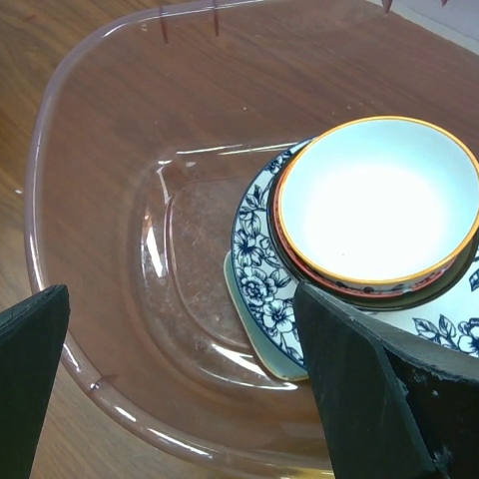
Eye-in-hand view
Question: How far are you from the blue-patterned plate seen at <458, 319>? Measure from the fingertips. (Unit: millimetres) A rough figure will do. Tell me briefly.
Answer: The blue-patterned plate seen at <458, 319> is 239 millimetres away.

